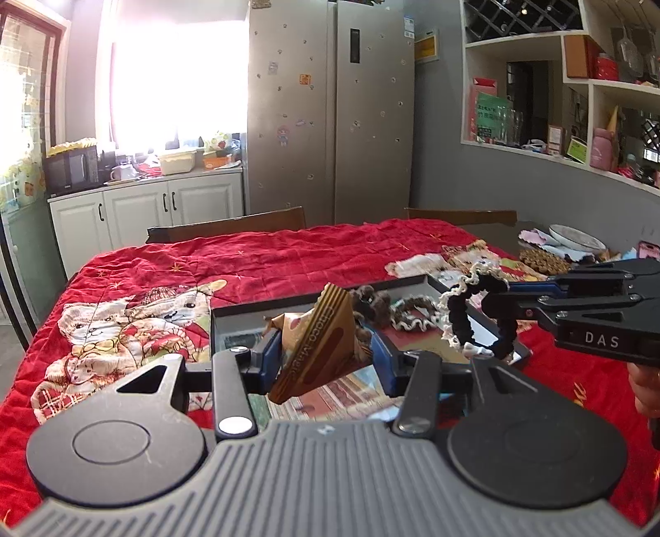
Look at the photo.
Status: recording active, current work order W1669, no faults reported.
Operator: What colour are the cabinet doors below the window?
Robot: The cabinet doors are white.
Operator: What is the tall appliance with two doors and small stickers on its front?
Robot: It is a refrigerator.
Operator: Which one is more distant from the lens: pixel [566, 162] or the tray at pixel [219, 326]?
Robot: pixel [566, 162]
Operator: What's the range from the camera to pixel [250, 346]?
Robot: about 34.3 centimeters
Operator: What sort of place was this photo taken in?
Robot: It was taken indoors in a home, in what looks like a kitchen or dining area.
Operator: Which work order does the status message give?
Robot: The current work order is W1669.
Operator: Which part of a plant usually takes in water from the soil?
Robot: The roots
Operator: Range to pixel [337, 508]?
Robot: about 3.8 centimeters
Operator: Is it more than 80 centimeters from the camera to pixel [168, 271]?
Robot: no
